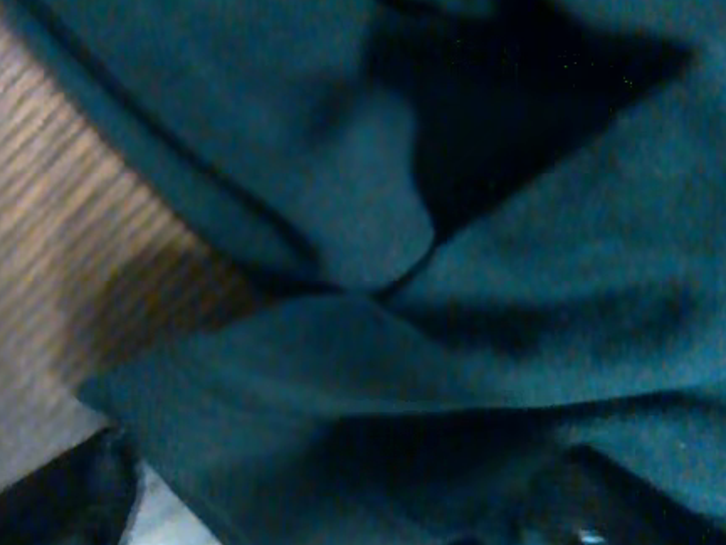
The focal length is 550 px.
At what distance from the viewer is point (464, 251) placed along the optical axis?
3.06 inches

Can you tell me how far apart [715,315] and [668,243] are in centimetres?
1.4

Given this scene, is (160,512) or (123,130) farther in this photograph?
(160,512)

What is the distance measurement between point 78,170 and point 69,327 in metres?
0.03

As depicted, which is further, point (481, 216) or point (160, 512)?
point (160, 512)

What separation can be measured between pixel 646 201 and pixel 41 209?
0.288 ft

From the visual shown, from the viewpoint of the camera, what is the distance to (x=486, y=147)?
81 millimetres

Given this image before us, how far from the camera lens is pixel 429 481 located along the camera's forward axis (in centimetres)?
9.3

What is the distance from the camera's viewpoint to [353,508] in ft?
0.31

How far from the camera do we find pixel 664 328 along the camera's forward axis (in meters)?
0.08

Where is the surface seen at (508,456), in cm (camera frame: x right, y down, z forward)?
(2.4, 3.0, 9.1)

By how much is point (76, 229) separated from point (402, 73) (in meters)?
0.06

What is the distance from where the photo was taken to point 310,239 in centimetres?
7.9

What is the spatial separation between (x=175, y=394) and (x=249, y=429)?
13 mm

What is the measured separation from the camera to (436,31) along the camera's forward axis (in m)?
0.08

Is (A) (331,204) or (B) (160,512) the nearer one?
(A) (331,204)

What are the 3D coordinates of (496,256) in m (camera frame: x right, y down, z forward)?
(0.018, -0.002, 0.077)

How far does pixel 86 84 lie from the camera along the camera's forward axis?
0.08m

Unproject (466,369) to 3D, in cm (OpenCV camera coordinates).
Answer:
(1.4, 1.3, 7.7)

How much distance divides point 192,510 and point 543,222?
0.08m

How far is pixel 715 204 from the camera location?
6.7 centimetres
